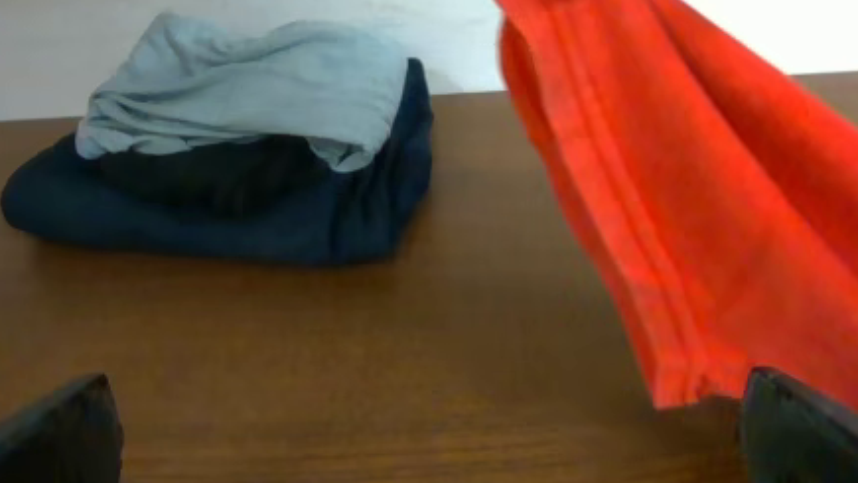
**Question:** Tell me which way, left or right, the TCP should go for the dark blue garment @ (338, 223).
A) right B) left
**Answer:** B

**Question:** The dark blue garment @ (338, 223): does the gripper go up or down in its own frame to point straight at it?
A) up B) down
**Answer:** B

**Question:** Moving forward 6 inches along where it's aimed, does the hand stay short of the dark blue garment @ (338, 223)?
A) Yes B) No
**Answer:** A

